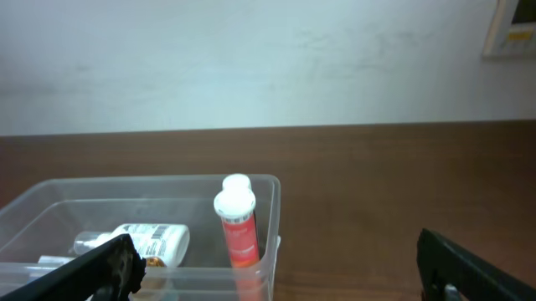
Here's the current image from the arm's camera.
Input: From fingertips to the container at 65,207, what's the distance?
Output: 396 mm
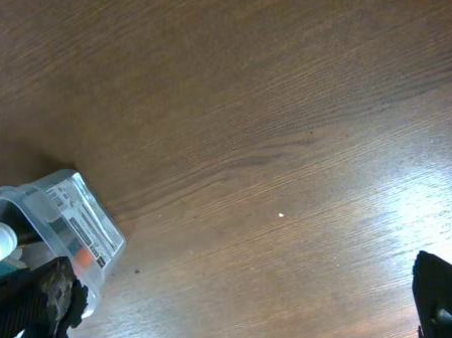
Input: From fingertips to the container at 49,208, what's the distance?
Output: 241 mm
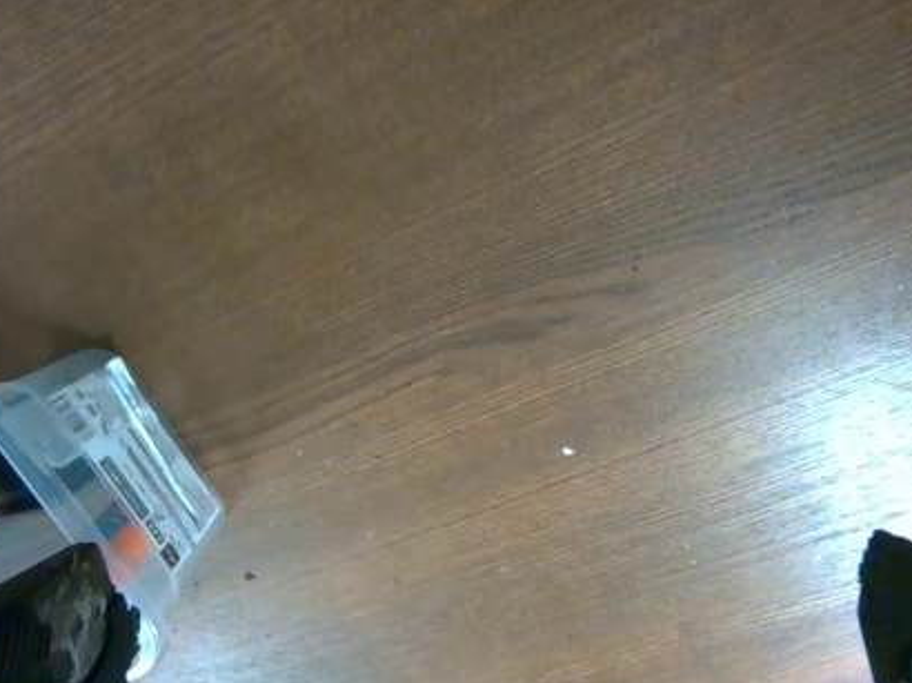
Input: From fingertips to the container at 61,441, what's the distance?
Output: 242 mm
